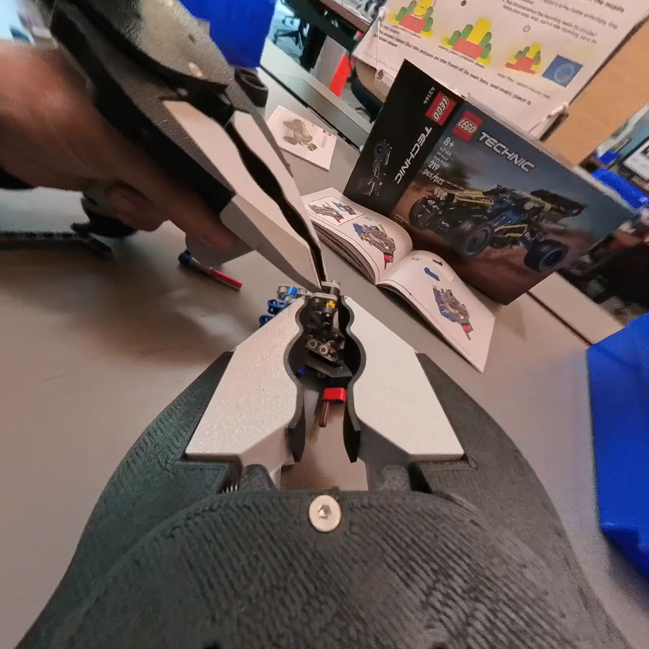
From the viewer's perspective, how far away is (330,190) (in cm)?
35.5

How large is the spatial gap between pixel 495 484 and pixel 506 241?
323 mm

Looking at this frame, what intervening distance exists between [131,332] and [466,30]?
0.507 metres

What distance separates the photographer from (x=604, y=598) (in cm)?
17.7

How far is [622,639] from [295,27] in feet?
19.227

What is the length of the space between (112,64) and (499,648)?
172 millimetres

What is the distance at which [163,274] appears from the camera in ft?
0.624

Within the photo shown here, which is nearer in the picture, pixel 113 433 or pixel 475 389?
pixel 113 433

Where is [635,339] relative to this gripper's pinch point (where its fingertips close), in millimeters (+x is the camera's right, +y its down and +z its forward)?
(356, 32, 159)

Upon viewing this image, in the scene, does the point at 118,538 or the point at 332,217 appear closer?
the point at 118,538

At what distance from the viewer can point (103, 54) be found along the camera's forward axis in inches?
3.59

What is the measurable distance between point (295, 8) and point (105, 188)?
8.191 feet

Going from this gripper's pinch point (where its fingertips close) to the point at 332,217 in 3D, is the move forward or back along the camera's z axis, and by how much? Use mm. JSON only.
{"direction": "forward", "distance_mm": 146}

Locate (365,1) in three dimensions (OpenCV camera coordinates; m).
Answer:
(0.248, -1.952, 1.643)

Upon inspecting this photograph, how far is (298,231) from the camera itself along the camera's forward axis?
0.497ft

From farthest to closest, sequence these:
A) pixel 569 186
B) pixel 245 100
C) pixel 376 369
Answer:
pixel 569 186 → pixel 245 100 → pixel 376 369

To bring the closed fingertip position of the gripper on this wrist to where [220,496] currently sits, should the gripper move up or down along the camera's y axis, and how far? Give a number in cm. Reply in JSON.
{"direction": "down", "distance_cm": 4.7}

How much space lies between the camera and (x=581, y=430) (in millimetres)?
270

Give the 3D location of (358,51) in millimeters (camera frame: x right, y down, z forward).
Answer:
(49, -389, 388)

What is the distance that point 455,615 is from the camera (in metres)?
0.039

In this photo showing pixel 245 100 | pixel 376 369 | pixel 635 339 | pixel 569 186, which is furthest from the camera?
pixel 635 339

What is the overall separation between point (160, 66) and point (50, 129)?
53mm

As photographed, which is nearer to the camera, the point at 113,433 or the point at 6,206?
the point at 113,433

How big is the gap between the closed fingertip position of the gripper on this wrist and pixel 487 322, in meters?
0.249

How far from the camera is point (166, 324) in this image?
0.171 metres

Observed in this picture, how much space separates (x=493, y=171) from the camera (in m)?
0.271

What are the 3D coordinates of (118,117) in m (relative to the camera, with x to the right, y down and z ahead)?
(-0.074, -0.074, 0.098)
